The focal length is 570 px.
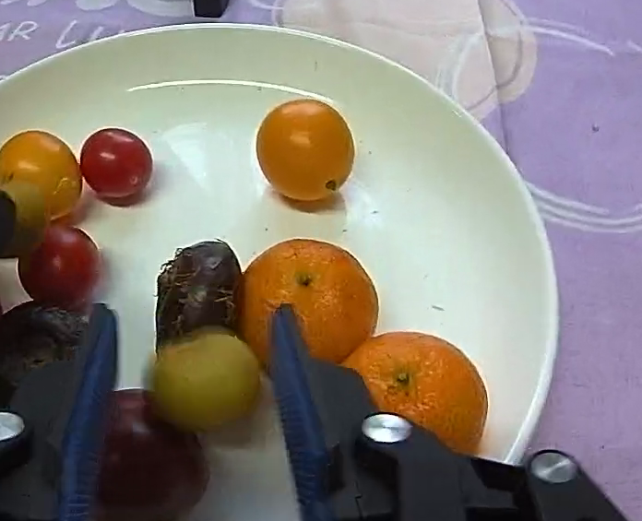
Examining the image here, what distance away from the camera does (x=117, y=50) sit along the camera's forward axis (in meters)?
0.24

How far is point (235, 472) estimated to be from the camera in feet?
0.53

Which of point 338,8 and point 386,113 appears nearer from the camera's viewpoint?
point 386,113

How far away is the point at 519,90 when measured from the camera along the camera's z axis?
0.874ft

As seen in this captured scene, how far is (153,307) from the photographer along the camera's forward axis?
195 mm

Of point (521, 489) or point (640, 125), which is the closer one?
point (521, 489)

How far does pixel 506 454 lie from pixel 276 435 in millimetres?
70

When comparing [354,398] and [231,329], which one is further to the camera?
[231,329]

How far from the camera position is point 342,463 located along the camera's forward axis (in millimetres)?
79

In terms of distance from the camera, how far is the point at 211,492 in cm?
15.7

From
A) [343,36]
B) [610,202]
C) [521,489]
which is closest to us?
[521,489]

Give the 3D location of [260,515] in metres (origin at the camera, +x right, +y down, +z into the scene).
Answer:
(-0.014, 0.074, 0.153)

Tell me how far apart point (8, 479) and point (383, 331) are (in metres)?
0.14

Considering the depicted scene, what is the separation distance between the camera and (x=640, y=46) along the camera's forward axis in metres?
0.29

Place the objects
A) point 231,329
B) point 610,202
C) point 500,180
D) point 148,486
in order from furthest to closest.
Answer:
point 610,202 → point 500,180 → point 231,329 → point 148,486

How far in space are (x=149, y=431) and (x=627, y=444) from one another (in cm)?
15.5

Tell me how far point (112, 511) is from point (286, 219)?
128mm

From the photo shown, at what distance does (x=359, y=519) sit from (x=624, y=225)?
200mm

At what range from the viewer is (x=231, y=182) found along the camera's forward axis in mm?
230

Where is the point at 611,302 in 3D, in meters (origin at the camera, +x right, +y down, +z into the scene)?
(0.113, 0.020, 0.200)

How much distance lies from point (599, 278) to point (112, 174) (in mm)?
195

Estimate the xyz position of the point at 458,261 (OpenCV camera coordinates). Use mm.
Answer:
(51, 1, 204)

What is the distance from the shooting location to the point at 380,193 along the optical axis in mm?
227
